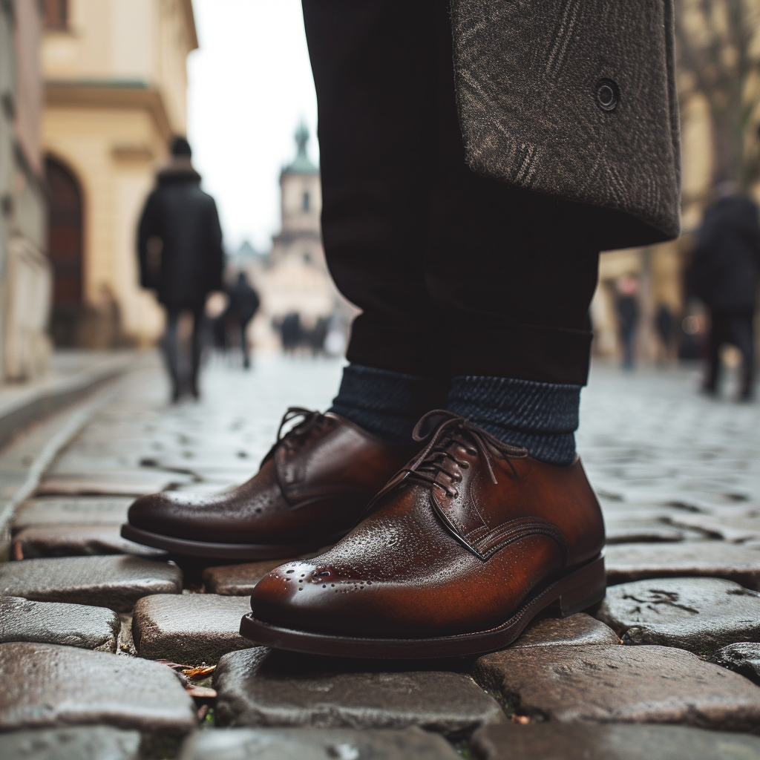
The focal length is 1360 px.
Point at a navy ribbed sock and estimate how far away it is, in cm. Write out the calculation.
Location: (521, 413)
Edges: (451, 387), (573, 432)
Apparent size = √((573 - 451)² + (432 - 387)²) = 130 px
True size ≈ 9.8 cm
Depth = focal length · true size / apparent size = 1360 · 9.8 / 130 = 102.5 cm
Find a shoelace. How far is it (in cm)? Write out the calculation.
Location: (444, 454)
Edges: (361, 518), (525, 448)
Apparent size = √((525 - 361)² + (518 - 448)²) = 178 px
True size ≈ 13.1 cm
Depth = focal length · true size / apparent size = 1360 · 13.1 / 178 = 100.1 cm
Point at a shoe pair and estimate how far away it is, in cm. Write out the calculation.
Location: (395, 537)
Edges: (125, 530), (600, 545)
Apparent size = √((600 - 125)² + (545 - 530)²) = 475 px
True size ≈ 34.5 cm
Depth = focal length · true size / apparent size = 1360 · 34.5 / 475 = 98.8 cm
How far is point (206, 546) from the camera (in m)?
1.11
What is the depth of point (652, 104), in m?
1.03
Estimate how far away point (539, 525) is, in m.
1.00
